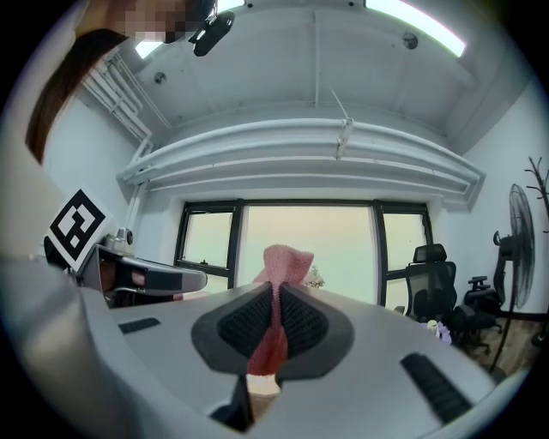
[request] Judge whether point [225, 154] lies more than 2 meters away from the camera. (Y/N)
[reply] N
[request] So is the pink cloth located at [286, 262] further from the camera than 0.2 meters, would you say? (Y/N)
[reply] N
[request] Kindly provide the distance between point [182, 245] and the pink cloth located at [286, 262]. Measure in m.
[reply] roughly 2.08 meters
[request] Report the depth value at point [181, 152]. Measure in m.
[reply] roughly 1.01 meters
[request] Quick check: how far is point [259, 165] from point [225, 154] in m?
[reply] roughly 0.37 meters
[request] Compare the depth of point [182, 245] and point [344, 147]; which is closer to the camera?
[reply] point [344, 147]
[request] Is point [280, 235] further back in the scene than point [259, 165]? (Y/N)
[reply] Y
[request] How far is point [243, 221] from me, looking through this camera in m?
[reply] roughly 1.59 meters
